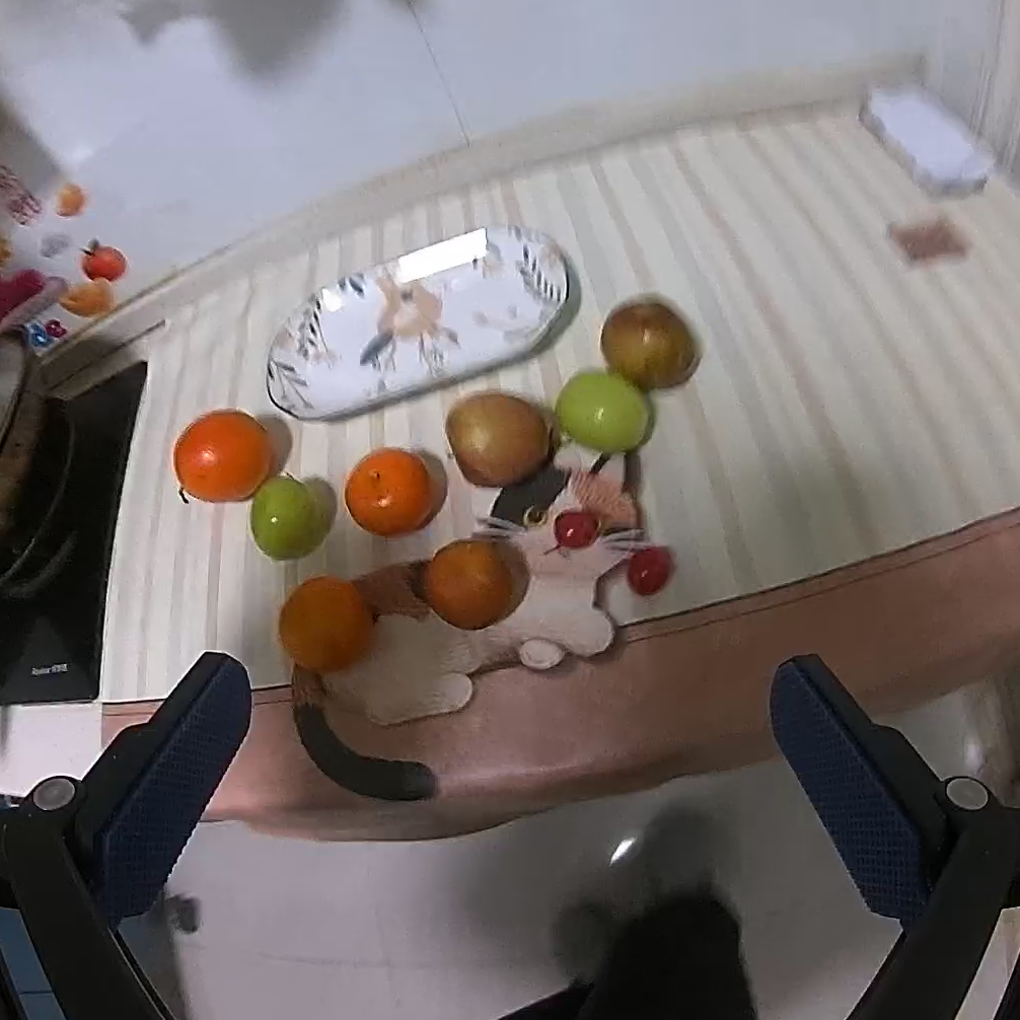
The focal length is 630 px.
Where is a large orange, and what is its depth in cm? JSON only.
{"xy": [324, 621], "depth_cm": 38.2}
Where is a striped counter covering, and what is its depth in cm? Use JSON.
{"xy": [871, 401], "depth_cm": 39.5}
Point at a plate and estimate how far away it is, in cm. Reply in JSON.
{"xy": [465, 304], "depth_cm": 52.9}
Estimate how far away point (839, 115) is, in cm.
54.3
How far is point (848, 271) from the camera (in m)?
0.449
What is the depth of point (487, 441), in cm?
40.6
